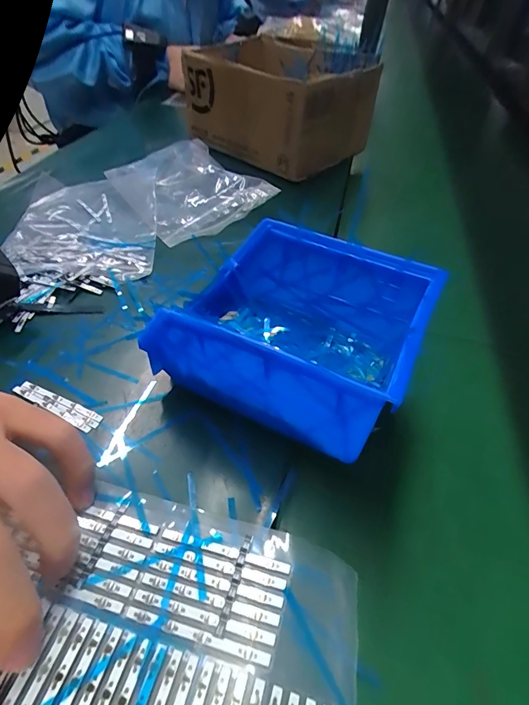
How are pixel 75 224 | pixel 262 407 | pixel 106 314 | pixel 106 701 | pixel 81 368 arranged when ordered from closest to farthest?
1. pixel 106 701
2. pixel 262 407
3. pixel 81 368
4. pixel 106 314
5. pixel 75 224

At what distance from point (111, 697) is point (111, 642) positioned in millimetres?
17

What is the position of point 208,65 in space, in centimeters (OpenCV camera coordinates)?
(-6.6, -33.8, 46.3)

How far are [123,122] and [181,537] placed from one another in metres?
0.809

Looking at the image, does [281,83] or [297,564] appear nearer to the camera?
[297,564]

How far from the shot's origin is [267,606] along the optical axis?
0.161 m

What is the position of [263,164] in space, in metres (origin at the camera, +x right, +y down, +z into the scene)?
(-0.001, -0.235, 0.490)

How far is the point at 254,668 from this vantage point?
147mm

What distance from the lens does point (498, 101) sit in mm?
939

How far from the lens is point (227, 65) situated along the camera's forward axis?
44.8 cm

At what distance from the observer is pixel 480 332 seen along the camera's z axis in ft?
1.084

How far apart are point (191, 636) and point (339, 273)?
20.0 cm

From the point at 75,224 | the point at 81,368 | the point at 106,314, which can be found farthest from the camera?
the point at 75,224

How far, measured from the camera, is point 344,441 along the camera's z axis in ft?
0.641

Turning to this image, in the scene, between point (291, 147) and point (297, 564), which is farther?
point (291, 147)

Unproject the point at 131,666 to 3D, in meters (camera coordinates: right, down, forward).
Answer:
(-0.050, 0.119, 0.148)

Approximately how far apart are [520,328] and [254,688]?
622mm

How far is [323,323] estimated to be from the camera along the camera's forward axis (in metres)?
0.268

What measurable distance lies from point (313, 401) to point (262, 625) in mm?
94

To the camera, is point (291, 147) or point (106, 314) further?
point (291, 147)

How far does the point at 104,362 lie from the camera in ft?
0.842

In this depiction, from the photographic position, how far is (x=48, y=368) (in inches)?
9.99
